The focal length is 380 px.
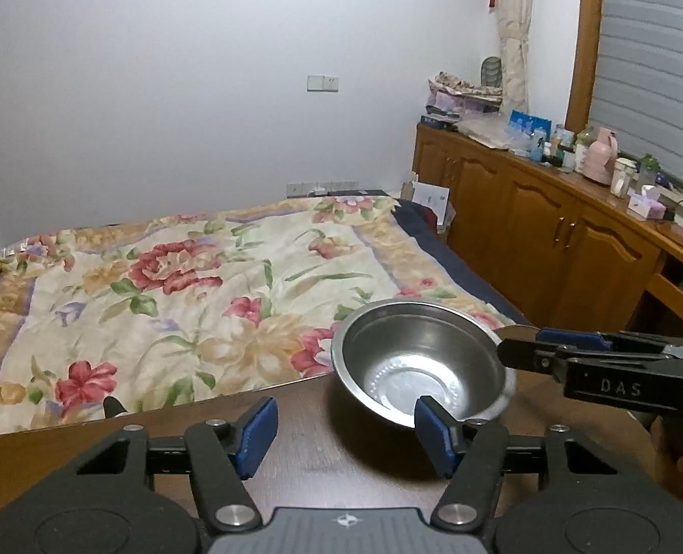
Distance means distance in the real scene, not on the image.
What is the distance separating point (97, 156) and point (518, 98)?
2132 millimetres

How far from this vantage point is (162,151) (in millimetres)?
1639

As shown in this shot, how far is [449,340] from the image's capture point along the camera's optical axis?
0.285 metres

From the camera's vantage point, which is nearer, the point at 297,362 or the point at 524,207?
the point at 297,362

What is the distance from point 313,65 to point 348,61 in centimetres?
18.7

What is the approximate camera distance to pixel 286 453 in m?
0.219

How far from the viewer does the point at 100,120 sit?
1429 mm

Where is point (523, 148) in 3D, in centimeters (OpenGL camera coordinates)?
(80.0, 59.4, -147.1)

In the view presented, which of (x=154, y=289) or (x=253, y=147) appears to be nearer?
(x=154, y=289)

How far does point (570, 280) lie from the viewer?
1.204 metres

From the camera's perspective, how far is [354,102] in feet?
6.131

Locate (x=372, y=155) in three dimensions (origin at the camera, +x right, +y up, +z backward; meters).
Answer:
(0.169, 0.695, -2.056)

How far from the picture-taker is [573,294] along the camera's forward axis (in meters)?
1.194

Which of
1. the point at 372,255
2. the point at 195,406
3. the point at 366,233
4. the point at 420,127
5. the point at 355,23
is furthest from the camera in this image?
the point at 420,127

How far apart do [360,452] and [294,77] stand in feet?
6.150

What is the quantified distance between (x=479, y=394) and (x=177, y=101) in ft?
6.026

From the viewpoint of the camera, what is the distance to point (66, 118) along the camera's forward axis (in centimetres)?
134.0

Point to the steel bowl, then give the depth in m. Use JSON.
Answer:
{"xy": [422, 358], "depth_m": 0.289}
